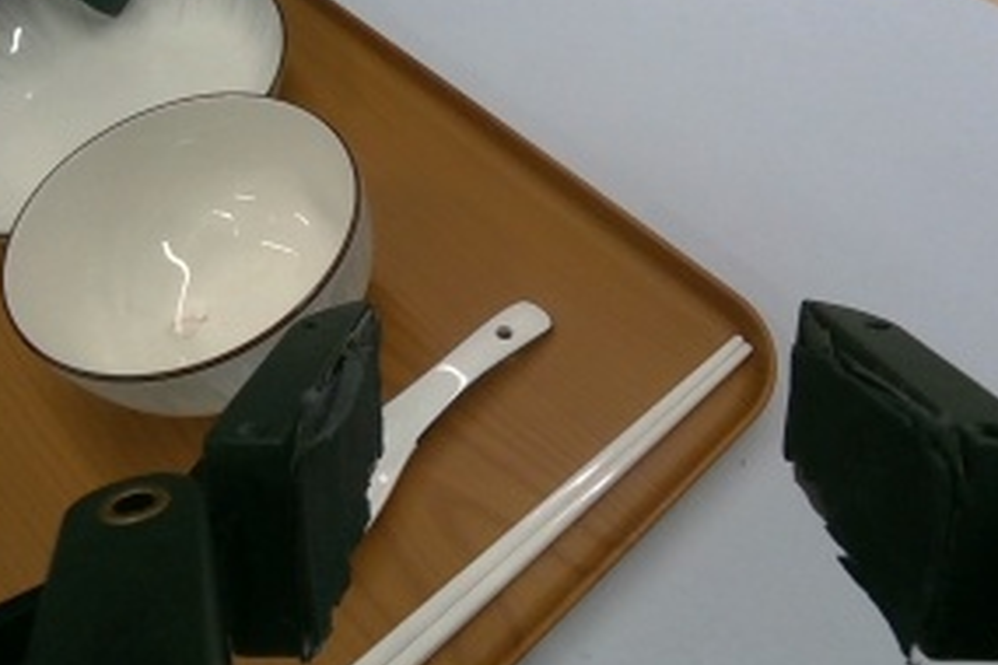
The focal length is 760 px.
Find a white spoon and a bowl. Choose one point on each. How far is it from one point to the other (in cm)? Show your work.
White spoon: pixel (411, 411), depth ≈ 25.4 cm
Bowl: pixel (190, 239), depth ≈ 27.6 cm
Difference across the image ≈ 10.3 cm
Depth difference = 27.6 − 25.4 = 2.2 cm
Distance = √(difference across the image² + depth difference²) = √(10.3² + 2.2²) = 10.5 cm
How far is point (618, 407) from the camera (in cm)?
26.2
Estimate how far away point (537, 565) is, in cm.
23.7
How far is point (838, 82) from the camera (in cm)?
34.3
